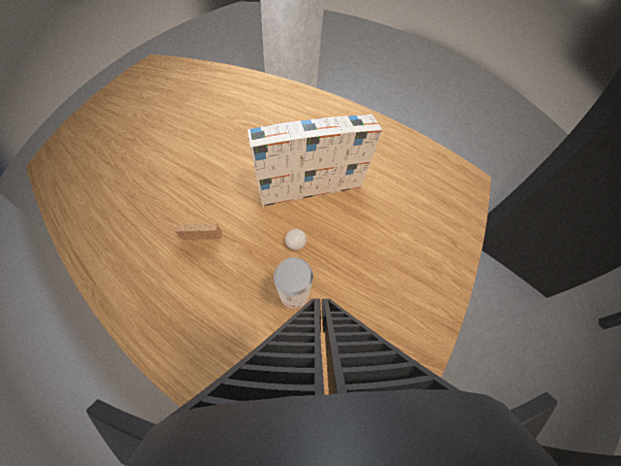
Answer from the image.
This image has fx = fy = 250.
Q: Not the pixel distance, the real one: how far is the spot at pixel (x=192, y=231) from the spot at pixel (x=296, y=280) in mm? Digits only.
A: 252
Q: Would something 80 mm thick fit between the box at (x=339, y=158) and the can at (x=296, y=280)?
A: yes
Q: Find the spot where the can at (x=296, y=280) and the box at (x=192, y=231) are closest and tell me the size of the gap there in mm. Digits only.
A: 159
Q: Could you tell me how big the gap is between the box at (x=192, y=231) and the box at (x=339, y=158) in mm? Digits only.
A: 101
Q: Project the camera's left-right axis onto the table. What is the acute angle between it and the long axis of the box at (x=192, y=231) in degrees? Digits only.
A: 3
